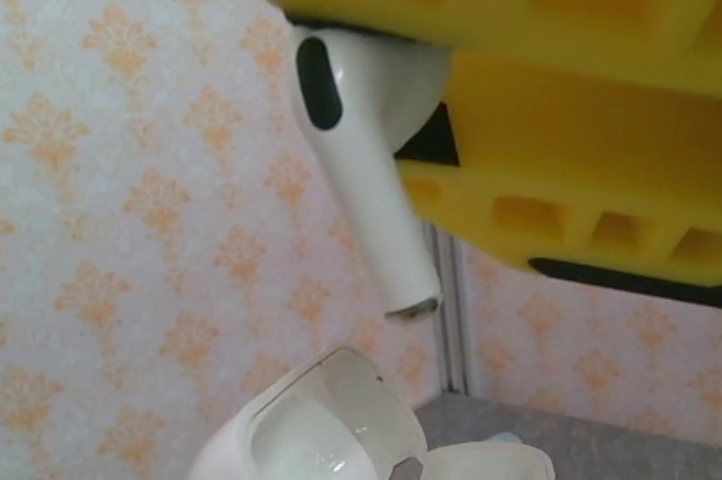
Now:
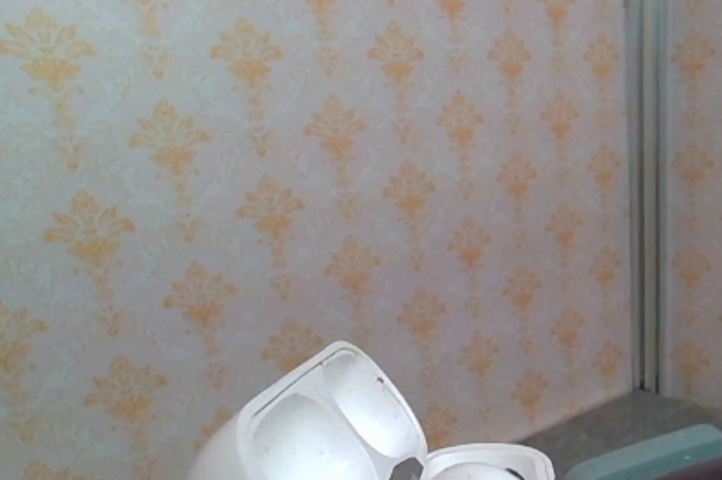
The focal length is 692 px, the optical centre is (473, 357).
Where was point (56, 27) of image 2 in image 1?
out of view
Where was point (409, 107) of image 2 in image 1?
[145, 105]
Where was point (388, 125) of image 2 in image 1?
[119, 127]
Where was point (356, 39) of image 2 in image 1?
[63, 24]
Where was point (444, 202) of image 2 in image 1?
[203, 212]
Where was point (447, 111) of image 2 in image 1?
[195, 108]
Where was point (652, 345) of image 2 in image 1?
[456, 345]
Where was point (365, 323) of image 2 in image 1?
[117, 359]
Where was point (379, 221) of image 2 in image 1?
[121, 240]
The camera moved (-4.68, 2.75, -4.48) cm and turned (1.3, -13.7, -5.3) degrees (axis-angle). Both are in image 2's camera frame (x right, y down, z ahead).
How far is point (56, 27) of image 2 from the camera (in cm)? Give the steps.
Match in image 1: out of view, so can't triangulate
Depth by eye ≈ 47.0 cm
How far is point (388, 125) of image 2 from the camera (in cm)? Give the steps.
Match in image 1: (119, 127)
Lens distortion: small
Corrected for the turn = (119, 127) rotated by (-1.3, 13.7, 5.3) degrees = (329, 141)
Parallax in x = 329 − 388 = -59 px
Pixels from centre = 329 − 473 = -144 px
Depth = (focal length × move right − pixels from centre × move ahead) / parallax = (692 × (-4.68) − (-144) × (-4.48)) / (-59) = (-3238.56 − 645.12) / (-59) = -3883.68 / (-59) = 65.8 cm
